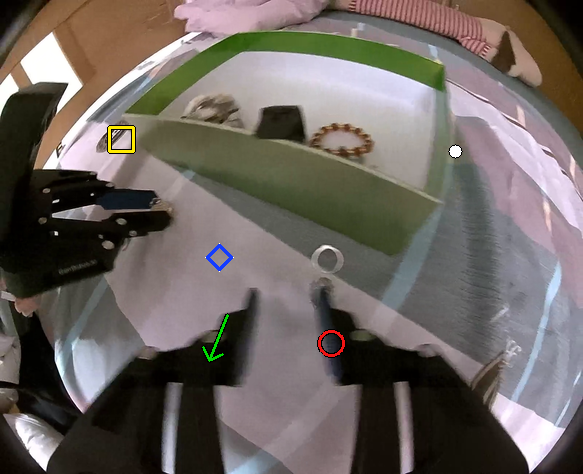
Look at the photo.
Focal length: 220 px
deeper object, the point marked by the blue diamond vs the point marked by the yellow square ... the point marked by the yellow square
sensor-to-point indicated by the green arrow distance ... 6.6 centimeters
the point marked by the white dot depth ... 17.1 centimeters
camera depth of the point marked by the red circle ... 8.1 centimeters
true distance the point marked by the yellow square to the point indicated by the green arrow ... 36.2 centimeters
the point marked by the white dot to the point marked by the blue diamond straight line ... 24.7 centimeters
